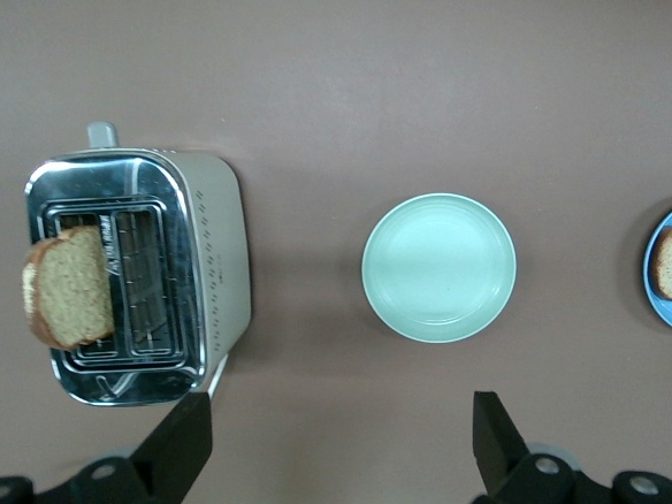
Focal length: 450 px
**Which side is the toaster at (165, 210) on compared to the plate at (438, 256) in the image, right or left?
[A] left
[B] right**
[A]

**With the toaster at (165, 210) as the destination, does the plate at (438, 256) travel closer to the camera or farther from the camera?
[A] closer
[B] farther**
[A]

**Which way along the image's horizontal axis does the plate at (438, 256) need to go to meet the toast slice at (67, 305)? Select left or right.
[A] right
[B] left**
[B]

